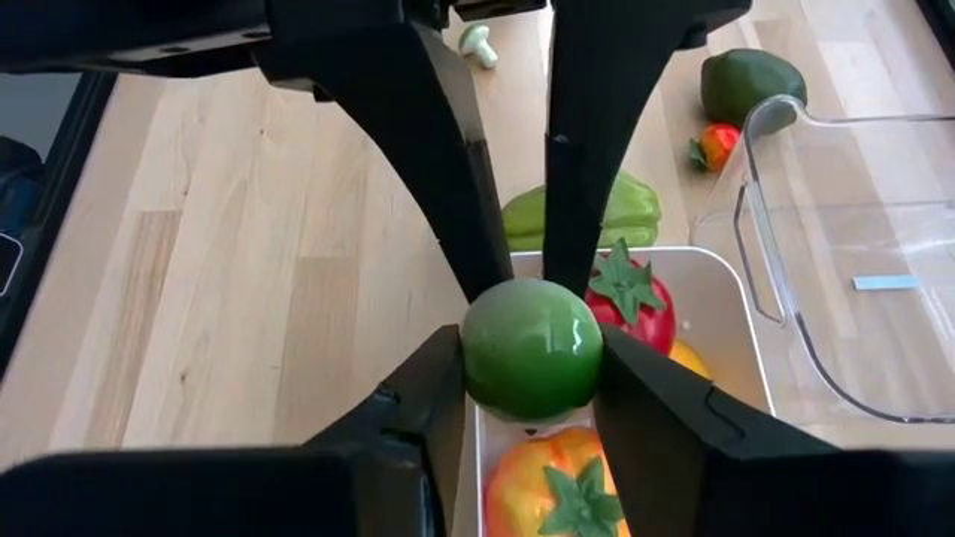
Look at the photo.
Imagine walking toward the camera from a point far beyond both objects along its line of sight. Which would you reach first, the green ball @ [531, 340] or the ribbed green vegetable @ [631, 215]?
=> the ribbed green vegetable
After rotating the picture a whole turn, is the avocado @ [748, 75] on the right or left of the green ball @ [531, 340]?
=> right
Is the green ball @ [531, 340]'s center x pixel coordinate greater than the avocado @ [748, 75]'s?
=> no
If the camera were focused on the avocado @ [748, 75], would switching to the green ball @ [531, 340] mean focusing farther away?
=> no
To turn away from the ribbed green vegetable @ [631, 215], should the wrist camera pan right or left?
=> left
